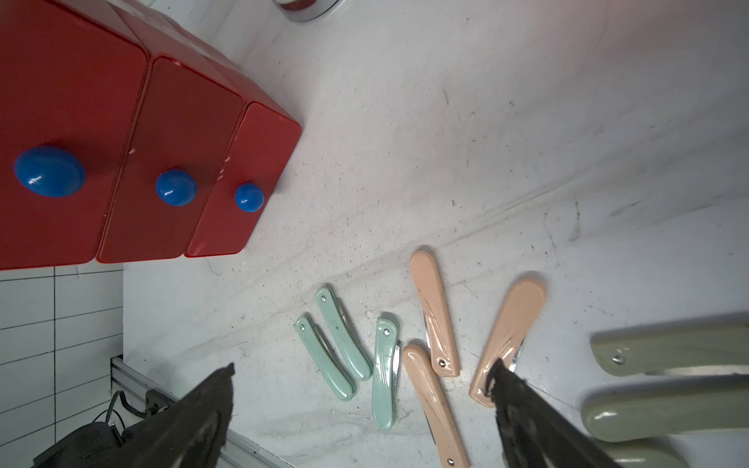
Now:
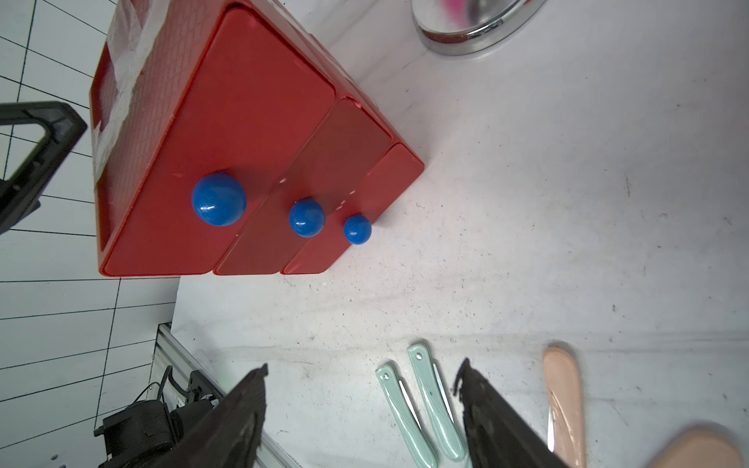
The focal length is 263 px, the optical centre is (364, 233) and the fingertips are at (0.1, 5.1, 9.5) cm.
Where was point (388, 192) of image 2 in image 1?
[272, 157]
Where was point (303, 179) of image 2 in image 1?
[159, 148]
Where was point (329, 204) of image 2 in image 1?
[202, 173]
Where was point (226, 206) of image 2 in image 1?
[57, 175]
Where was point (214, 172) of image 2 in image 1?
[36, 146]
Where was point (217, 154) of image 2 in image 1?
[33, 127]
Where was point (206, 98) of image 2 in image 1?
out of view
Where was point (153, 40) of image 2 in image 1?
out of view
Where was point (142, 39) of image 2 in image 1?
out of view
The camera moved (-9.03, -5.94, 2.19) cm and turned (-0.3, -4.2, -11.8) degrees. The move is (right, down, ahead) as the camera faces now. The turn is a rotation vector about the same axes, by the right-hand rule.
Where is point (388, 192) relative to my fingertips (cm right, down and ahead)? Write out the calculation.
Match in image 1: (272, 157)
Lens distortion: small
Without the rotation = (272, 157) rotated by (0.3, 4.2, 11.8) degrees = (310, 142)
Disparity in x = 310 - 388 = -78 px
Pixels from centre = 310 - 364 = -54 px
Depth = (focal length × move right - pixels from centre × move ahead) / disparity = (263 × (-9.03) - (-54) × 2.19) / (-78) = (-2374.89 - (-118.26)) / (-78) = -2256.63 / (-78) = 28.9 cm
Right of the camera ≈ 2.7 cm
Down from the camera ≈ -4.2 cm
From the fingertips = (right, down, depth) - fingertips = (2.7, -4.2, 28.9) - (0.1, 5.1, 9.5) = (2.6, -9.3, 19.4) cm
Is that point where the fingertips would close? no
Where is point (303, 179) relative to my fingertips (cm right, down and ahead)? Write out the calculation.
Match in image 1: (159, 148)
Lens distortion: small
Without the rotation = (159, 148) rotated by (0.3, 4.2, 11.8) degrees = (208, 114)
Disparity in x = 208 - 303 = -95 px
Pixels from centre = 208 - 364 = -156 px
Depth = (focal length × move right - pixels from centre × move ahead) / disparity = (263 × (-9.03) - (-156) × 2.19) / (-95) = (-2374.89 - (-341.64)) / (-95) = -2033.25 / (-95) = 21.4 cm
Right of the camera ≈ -4.9 cm
Down from the camera ≈ -4.2 cm
From the fingertips = (right, down, depth) - fingertips = (-4.9, -4.2, 21.4) - (0.1, 5.1, 9.5) = (-5.0, -9.3, 11.9) cm
Is that point where the fingertips would close? no
